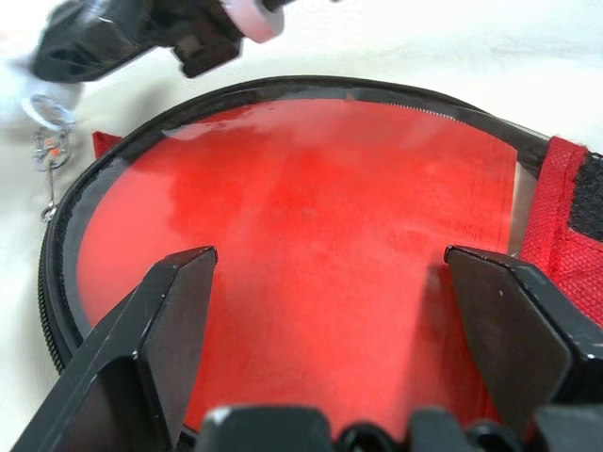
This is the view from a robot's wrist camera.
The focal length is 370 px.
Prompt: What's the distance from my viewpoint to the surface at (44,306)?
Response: About 10.8 cm.

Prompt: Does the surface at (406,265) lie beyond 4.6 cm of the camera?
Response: Yes.

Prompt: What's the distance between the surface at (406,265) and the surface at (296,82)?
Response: About 11.9 cm.

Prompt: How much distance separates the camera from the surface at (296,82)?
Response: About 18.5 cm.

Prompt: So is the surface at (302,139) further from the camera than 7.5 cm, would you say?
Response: Yes.

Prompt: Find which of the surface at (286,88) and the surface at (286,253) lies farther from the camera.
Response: The surface at (286,88).

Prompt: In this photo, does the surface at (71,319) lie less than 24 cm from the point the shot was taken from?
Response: Yes.

